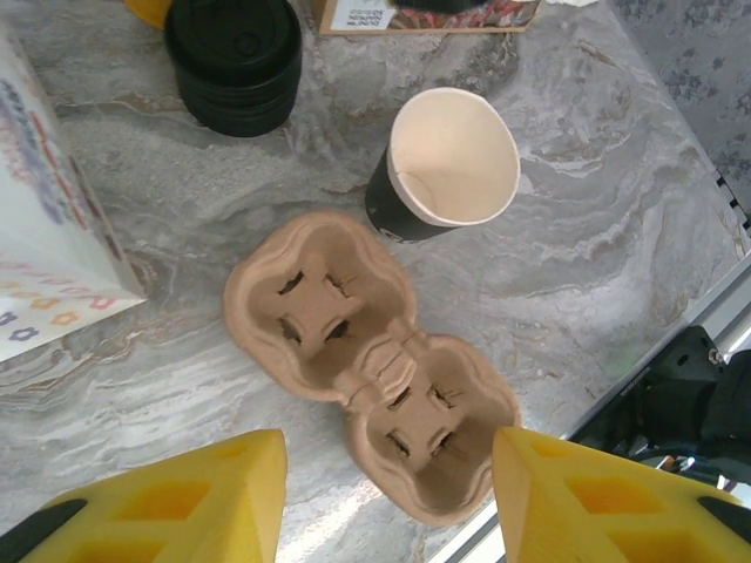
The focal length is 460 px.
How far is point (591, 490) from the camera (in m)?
0.070
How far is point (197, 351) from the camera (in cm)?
32.1
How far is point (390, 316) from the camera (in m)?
0.307
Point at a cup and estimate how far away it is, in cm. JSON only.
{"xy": [452, 165], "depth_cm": 33.8}
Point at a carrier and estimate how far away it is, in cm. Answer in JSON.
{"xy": [371, 364], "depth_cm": 28.5}
